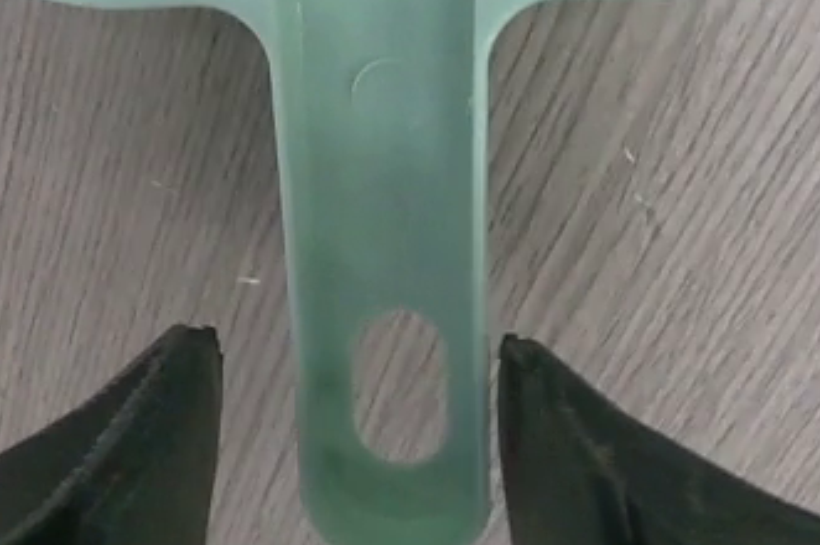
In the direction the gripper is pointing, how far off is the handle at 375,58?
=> 0.5 in
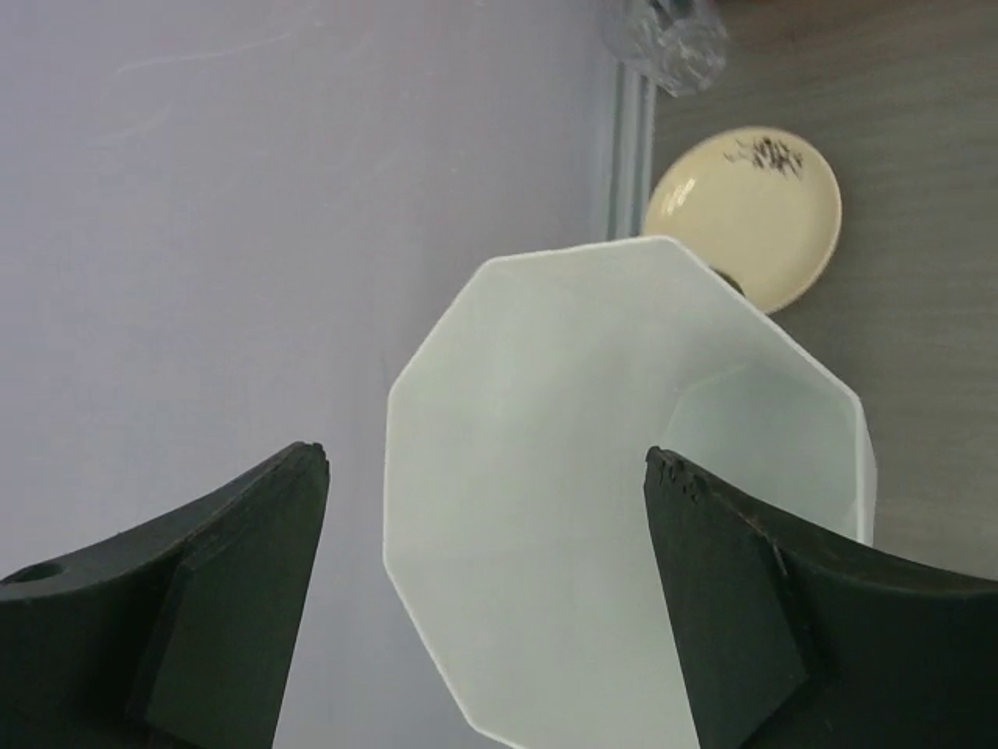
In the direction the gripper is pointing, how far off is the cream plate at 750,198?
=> 13.2 in
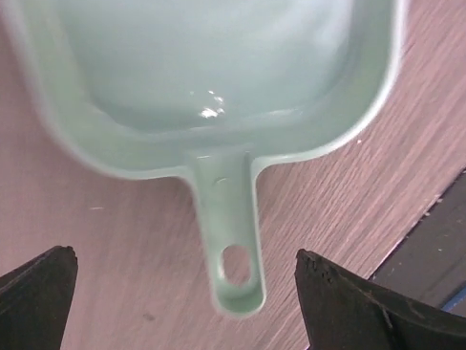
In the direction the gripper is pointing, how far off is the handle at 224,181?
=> 2.3 in
